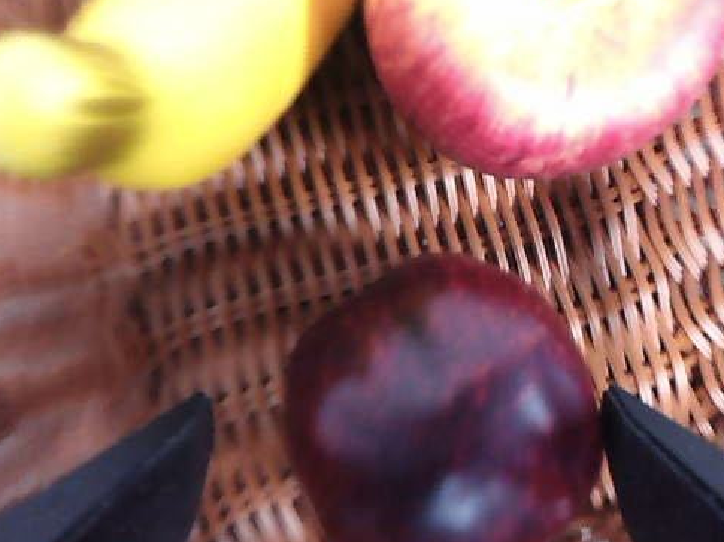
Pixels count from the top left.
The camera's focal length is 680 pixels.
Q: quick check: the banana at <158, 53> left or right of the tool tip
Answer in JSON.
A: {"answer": "left"}
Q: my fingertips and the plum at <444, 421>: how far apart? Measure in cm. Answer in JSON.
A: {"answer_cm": 1.7}
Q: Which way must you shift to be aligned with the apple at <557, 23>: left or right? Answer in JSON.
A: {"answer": "right"}
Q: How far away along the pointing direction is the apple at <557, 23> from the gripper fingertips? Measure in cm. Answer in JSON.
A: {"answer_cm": 1.5}
